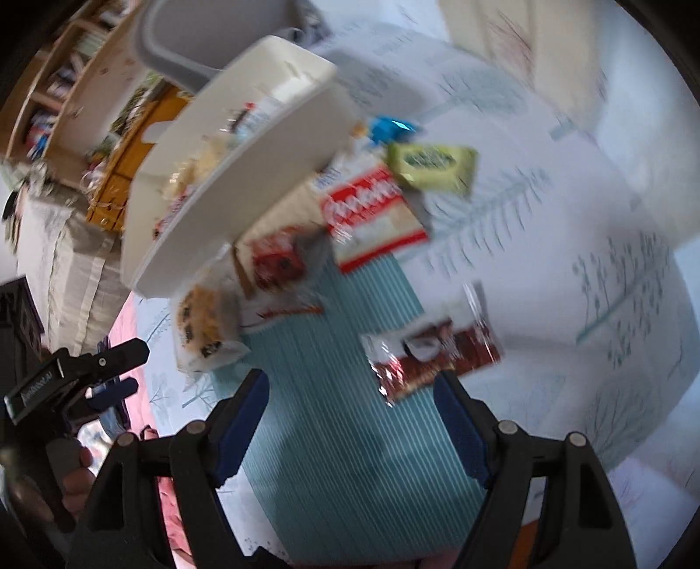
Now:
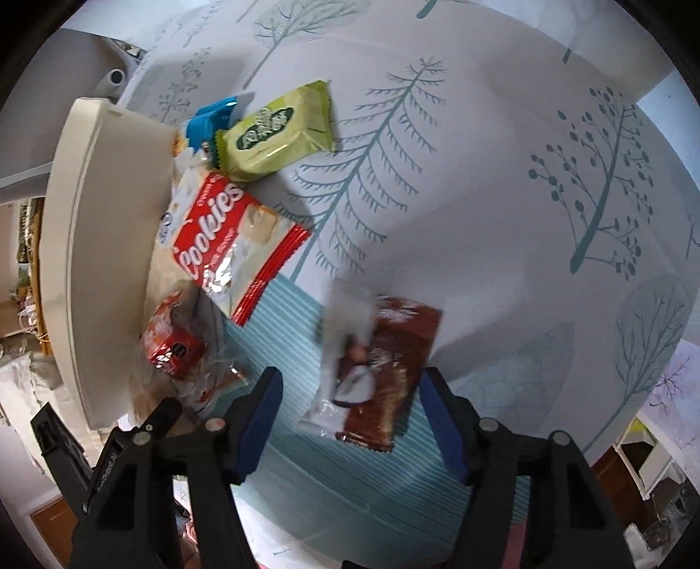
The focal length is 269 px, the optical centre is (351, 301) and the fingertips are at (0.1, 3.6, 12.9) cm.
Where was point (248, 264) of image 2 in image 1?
[379, 236]
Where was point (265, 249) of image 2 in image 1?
[395, 234]
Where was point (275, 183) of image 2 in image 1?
[418, 197]
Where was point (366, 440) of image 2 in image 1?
[390, 386]
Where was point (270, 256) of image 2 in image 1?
[394, 239]
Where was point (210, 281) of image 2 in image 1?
[345, 232]
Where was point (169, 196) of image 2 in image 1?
[332, 161]
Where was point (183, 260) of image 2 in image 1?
[330, 207]
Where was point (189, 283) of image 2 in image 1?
[317, 225]
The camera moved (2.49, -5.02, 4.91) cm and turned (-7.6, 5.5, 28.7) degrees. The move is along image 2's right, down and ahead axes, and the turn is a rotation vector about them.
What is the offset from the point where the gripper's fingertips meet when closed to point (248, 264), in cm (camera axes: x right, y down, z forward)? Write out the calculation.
In image 1: (379, 236)
Lens distortion: small
With the camera's turn undone = (379, 236) rotated by (7.6, -5.5, -28.7) degrees = (310, 199)
Parallax in y = 199 − 264 = -65 px
Pixels from centre = 199 − 301 = -102 px
Depth = (focal length × move down − pixels from centre × move ahead) / parallax = (269 × (-5.02) − (-102) × 4.91) / (-65) = (-1350.38 − (-500.82)) / (-65) = -849.56 / (-65) = 13.1 cm
Right of the camera ≈ -5.3 cm
Down from the camera ≈ -1.9 cm
Offset = (right, down, depth) − fingertips = (-5.3, -1.9, 13.1) − (0.1, 3.6, 12.9) = (-5.4, -5.5, 0.2) cm
Is that point where the fingertips would close? no
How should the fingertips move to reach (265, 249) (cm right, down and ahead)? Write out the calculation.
In image 1: (395, 234)
Lens distortion: small
With the camera's turn undone = (395, 234) rotated by (7.6, -5.5, -28.7) degrees = (323, 189)
Parallax in y = 189 − 249 = -60 px
Pixels from centre = 189 − 301 = -112 px
Depth = (focal length × move down − pixels from centre × move ahead) / parallax = (269 × (-5.02) − (-112) × 4.91) / (-60) = (-1350.38 − (-549.92)) / (-60) = -800.46 / (-60) = 13.3 cm
Right of the camera ≈ -4.5 cm
Down from the camera ≈ -2.7 cm
Offset = (right, down, depth) − fingertips = (-4.5, -2.7, 13.3) − (0.1, 3.6, 12.9) = (-4.6, -6.3, 0.4) cm
Is that point where the fingertips would close? no
